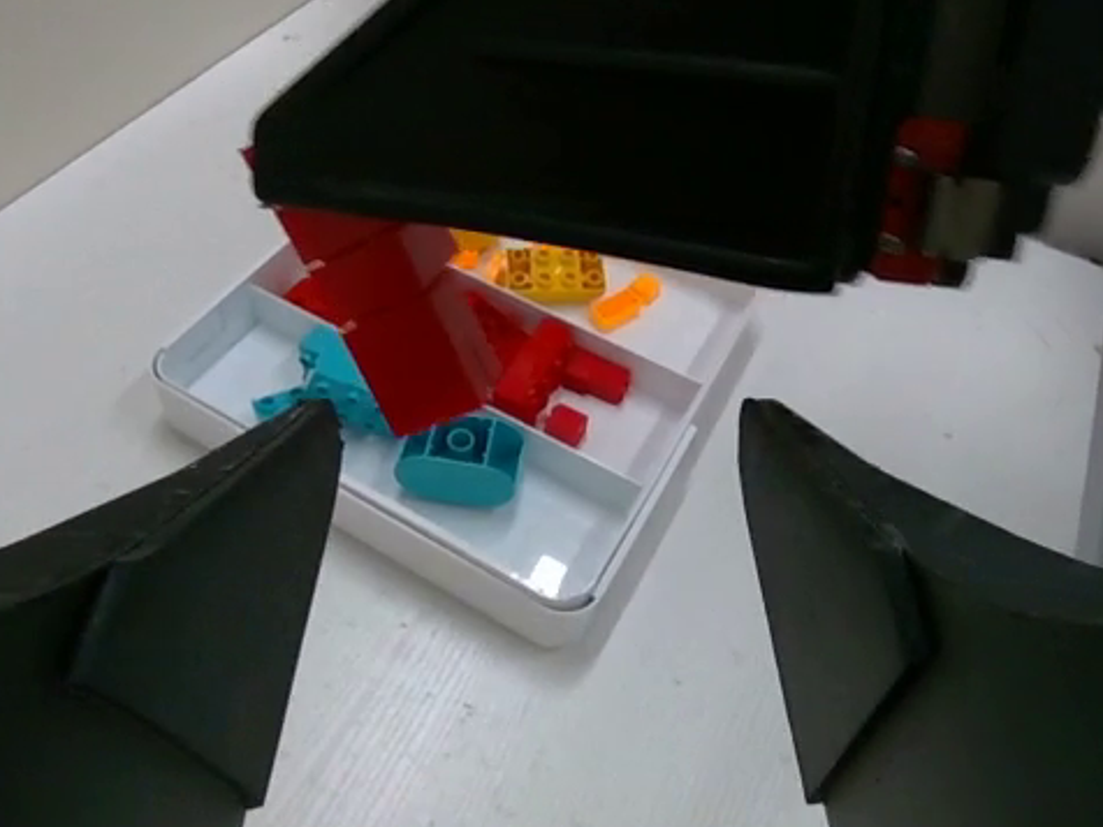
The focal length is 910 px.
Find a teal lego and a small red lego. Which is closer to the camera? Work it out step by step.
Teal lego: pixel (459, 462), depth ≈ 45.2 cm
Small red lego: pixel (564, 422), depth ≈ 51.0 cm
Comparison: 45.2 < 51.0
Answer: teal lego
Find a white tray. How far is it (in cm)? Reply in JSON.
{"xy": [538, 561], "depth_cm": 46.7}
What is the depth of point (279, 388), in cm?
52.1
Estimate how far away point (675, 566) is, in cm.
48.4
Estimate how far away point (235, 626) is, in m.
0.104
